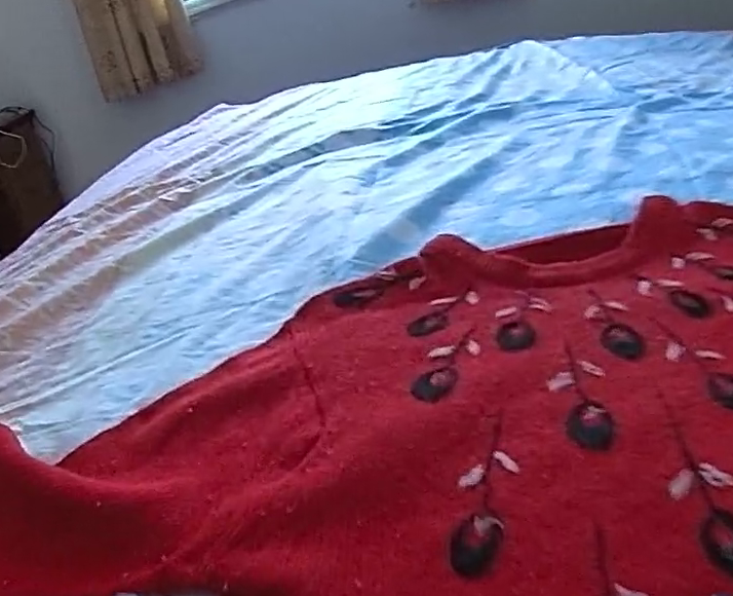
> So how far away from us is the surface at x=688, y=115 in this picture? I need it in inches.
22.9 in
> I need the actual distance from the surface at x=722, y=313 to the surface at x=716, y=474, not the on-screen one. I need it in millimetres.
113 mm
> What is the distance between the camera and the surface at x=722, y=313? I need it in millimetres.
274 mm
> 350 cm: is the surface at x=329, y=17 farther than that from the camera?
no
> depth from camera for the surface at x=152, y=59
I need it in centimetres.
203.2 cm
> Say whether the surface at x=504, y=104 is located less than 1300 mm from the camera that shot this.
yes
